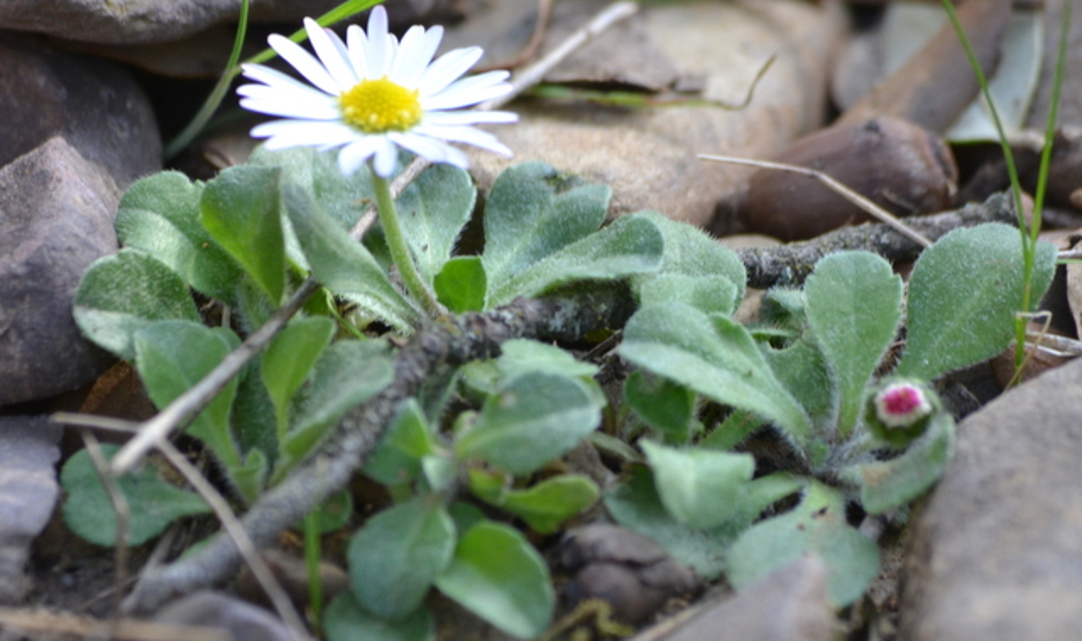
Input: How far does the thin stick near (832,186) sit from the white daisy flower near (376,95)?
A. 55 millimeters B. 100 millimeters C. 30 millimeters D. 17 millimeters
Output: A. 55 millimeters
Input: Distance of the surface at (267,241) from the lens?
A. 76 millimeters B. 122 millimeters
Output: B. 122 millimeters
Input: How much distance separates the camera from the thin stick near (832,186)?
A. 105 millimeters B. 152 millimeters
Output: B. 152 millimeters
